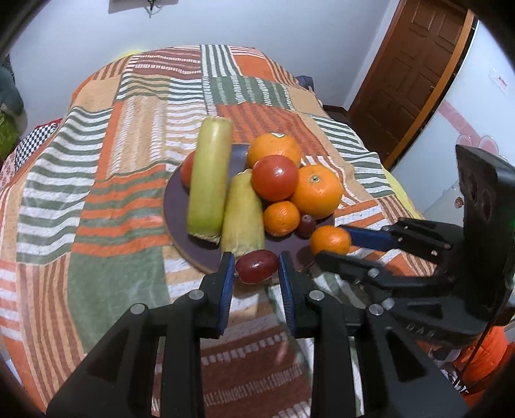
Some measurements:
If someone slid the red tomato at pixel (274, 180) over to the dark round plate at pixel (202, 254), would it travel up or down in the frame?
down
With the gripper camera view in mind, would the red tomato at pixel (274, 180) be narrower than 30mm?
no
